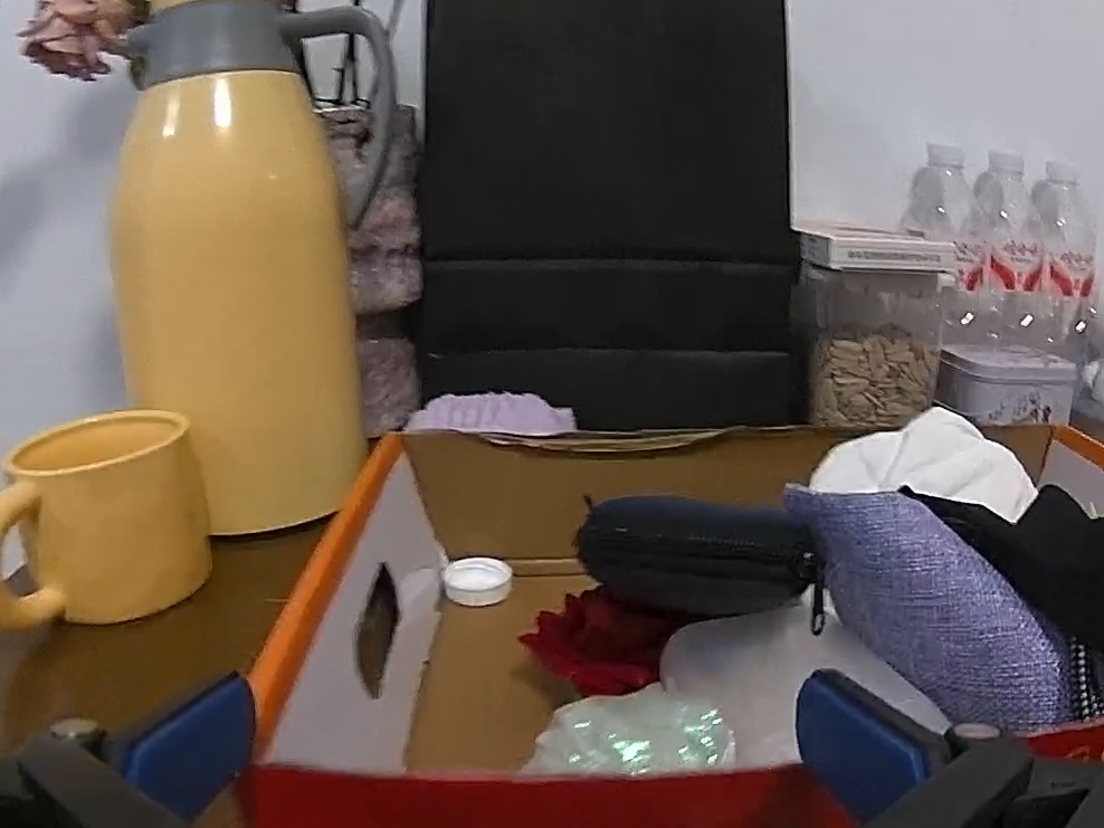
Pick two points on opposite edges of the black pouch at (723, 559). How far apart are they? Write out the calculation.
Actual size ≈ 6.9 cm
Edges: (576, 544), (819, 570)
Size in pixels = √((819 - 576)² + (570 - 544)²) = 244 px
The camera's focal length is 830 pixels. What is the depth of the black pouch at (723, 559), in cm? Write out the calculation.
Depth = focal length · actual size / size in pixels = 830 · 6.9 / 244 = 23.5 cm
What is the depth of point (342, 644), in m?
0.231
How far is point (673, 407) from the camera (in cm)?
57.8
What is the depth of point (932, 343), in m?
0.556
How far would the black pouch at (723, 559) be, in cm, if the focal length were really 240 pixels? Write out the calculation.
Depth = focal length · actual size / size in pixels = 240 · 6.9 / 244 = 6.8 cm
